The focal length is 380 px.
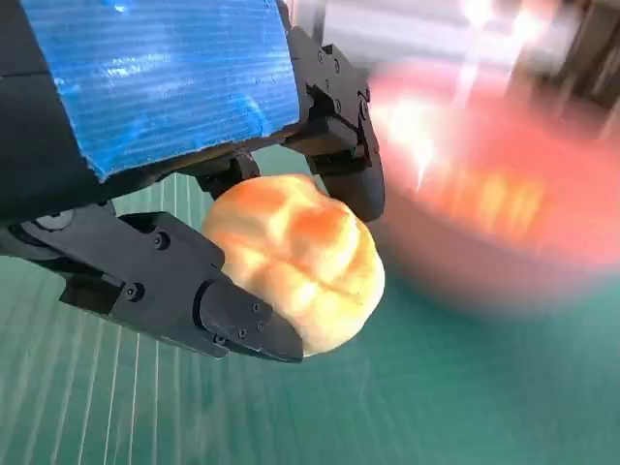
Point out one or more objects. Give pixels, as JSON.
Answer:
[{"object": "bun", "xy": [295, 257]}, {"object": "blurred pink bowl", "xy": [494, 213]}]

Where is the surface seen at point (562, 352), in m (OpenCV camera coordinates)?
(0.167, 0.077, 0.247)

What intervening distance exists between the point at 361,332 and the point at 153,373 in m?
0.117

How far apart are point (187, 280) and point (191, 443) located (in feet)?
0.386

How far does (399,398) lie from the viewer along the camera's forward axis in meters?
0.201

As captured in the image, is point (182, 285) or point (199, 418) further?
point (199, 418)

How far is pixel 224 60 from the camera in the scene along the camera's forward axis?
2.48 inches

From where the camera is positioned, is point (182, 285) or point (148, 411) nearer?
point (182, 285)

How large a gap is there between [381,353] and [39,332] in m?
0.182

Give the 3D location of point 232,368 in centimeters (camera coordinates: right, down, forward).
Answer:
(-4.0, 6.9, 19.6)

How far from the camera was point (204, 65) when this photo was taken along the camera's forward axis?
0.199ft

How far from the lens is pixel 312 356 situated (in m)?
0.210

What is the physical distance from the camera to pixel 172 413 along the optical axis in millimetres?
174

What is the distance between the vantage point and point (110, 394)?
0.574ft

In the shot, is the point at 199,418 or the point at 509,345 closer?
the point at 199,418

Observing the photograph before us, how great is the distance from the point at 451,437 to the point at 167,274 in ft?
0.581

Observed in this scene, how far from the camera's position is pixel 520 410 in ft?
0.688

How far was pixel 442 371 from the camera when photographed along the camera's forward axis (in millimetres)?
219
